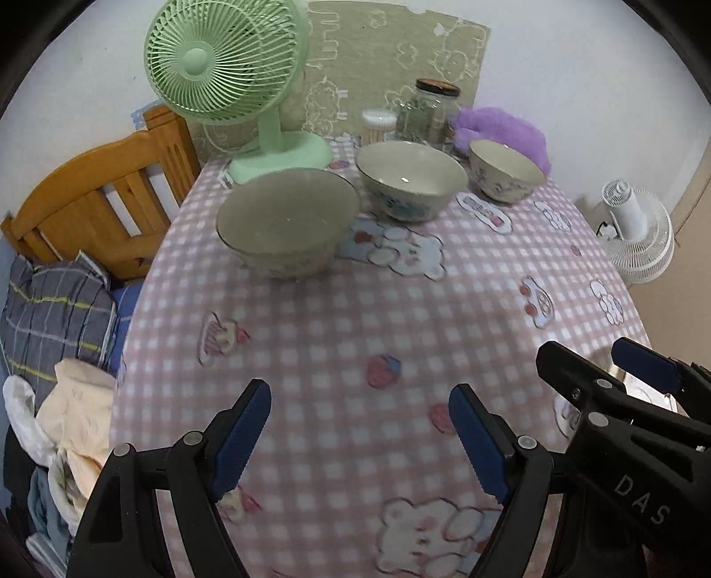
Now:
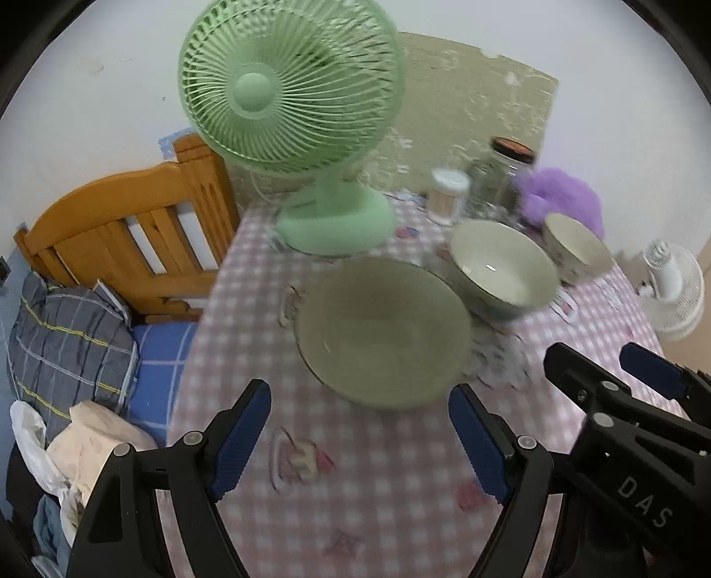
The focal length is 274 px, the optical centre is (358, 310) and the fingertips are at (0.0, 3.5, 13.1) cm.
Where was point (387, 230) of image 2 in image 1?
[322, 164]
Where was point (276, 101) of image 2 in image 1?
[212, 65]
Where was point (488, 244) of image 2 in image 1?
[400, 159]
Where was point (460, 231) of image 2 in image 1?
[371, 149]
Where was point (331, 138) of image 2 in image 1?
[255, 86]
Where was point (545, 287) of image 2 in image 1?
[455, 186]
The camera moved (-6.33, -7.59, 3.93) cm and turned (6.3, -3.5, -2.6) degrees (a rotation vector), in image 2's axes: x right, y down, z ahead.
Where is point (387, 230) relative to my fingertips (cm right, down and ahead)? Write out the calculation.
Same point in image 1: (322, 164)
Lens distortion: too large to triangulate
Depth by eye ≈ 35.2 cm
Right of the camera ≈ 3.9 cm
Down from the camera ≈ -10.6 cm
Offset = (right, down, depth) - fingertips = (3.9, -10.6, 35.2) - (0.0, 3.5, 13.1) = (3.9, -14.1, 22.1) cm
Between the fingers? no
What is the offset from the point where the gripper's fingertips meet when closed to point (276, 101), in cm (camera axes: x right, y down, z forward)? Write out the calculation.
Same point in image 1: (212, 65)
Lens distortion: too large to triangulate
Depth by eye ≈ 15.3 cm
Right of the camera ≈ -6.1 cm
Down from the camera ≈ -15.6 cm
Offset = (right, down, depth) - fingertips = (-6.1, -15.6, 15.3) - (0.0, 3.5, 13.1) = (-6.1, -19.1, 2.2) cm
Between the fingers? no
